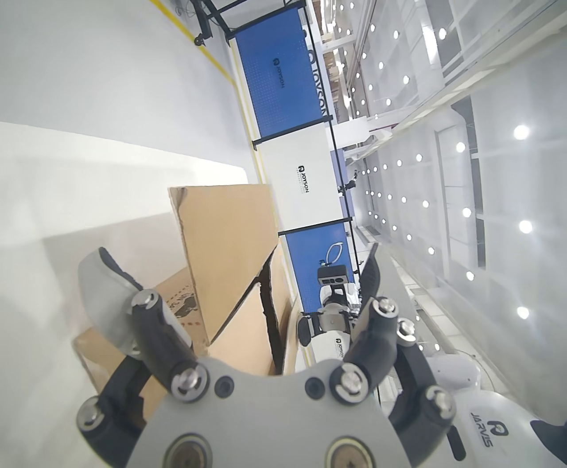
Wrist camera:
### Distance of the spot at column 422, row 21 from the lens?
358.8 centimetres

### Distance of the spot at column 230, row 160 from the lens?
227.1 centimetres

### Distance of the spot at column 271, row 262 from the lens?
35.7 centimetres

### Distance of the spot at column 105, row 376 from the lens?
19.6 centimetres

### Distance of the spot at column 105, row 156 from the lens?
27.1 centimetres

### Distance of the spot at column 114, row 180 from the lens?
27.8 centimetres

